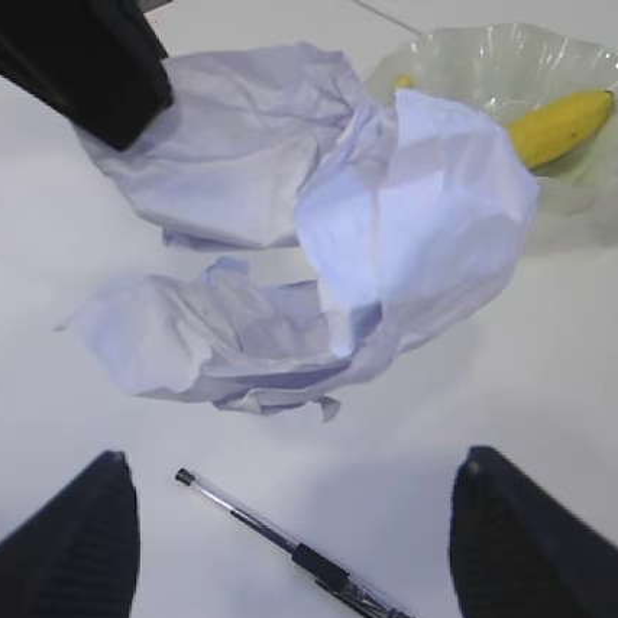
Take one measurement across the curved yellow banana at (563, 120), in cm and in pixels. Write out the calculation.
Actual size ≈ 3.7 cm
Endpoints: (554, 102), (575, 145)
Apparent size = √((575 - 554)² + (145 - 102)²) = 48 px
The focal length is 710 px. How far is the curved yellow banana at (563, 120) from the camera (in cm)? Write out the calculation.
Depth = focal length × actual size / apparent size = 710 × 3.7 / 48 = 54.7 cm
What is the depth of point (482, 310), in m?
0.48
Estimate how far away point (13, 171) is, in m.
0.63
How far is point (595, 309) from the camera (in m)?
0.47
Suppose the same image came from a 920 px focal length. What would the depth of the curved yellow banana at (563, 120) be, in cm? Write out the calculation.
Depth = focal length × actual size / apparent size = 920 × 3.7 / 48 = 70.9 cm
